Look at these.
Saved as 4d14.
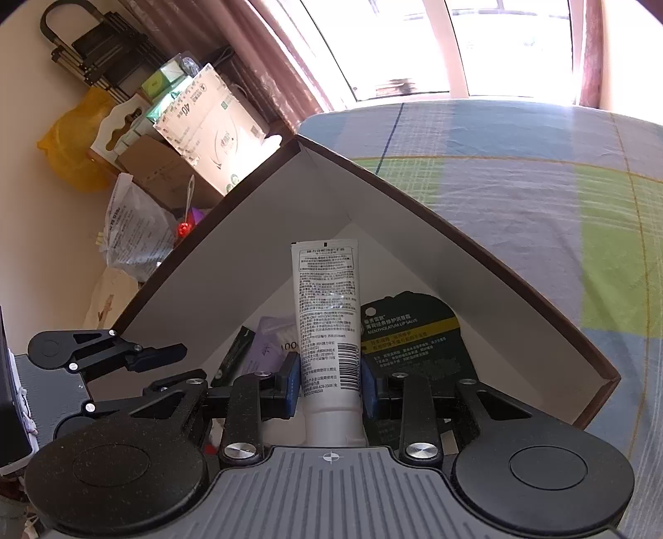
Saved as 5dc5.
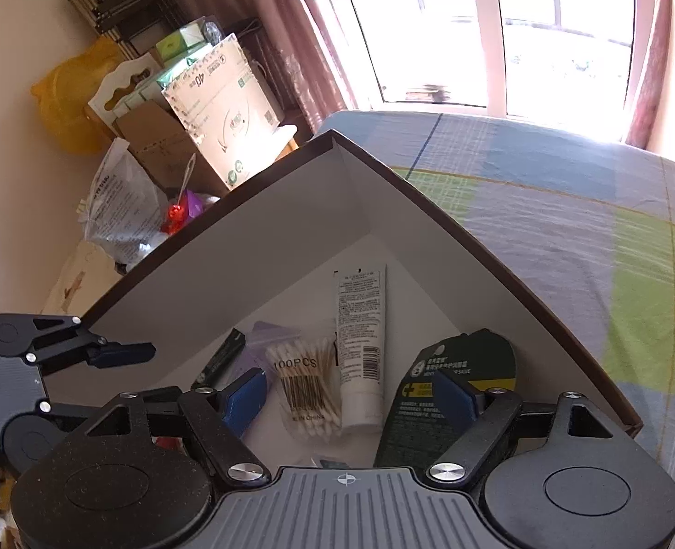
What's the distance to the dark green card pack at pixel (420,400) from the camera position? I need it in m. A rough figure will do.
0.20
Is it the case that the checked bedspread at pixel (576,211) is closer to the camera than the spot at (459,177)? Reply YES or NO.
YES.
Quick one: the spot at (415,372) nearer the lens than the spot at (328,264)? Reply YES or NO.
YES.
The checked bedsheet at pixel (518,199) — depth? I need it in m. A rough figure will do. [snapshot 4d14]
0.24
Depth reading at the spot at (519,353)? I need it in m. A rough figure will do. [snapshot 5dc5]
0.16
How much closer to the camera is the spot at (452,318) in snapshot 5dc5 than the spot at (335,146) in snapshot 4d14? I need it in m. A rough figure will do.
0.13
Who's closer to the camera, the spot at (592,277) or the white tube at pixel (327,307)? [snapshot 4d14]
white tube at pixel (327,307)
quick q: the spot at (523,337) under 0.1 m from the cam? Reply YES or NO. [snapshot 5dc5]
NO.
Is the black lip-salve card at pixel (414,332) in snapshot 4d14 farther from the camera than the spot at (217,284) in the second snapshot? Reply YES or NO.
NO.
